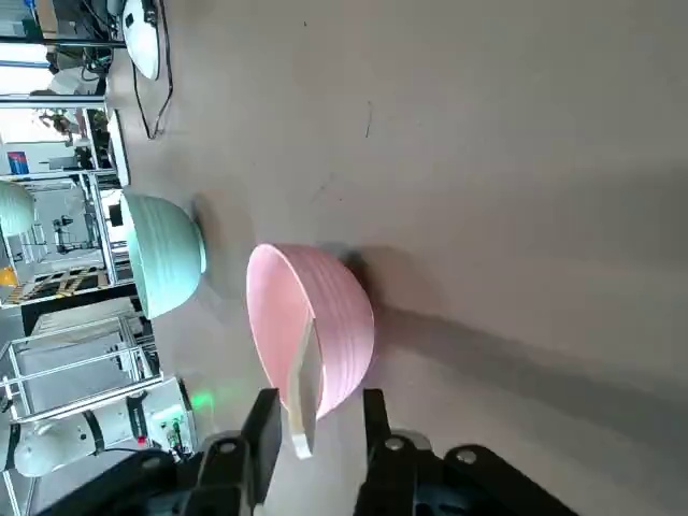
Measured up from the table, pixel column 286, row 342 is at 38 millimeters.
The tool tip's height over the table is 90 millimeters.
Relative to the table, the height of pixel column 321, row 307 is 51 millimeters.
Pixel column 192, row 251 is 27 millimeters above the table.
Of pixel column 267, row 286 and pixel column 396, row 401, pixel column 267, row 286 is higher.
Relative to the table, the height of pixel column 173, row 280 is 62 millimeters.
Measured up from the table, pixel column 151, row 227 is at 76 millimeters.
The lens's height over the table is 152 millimeters.
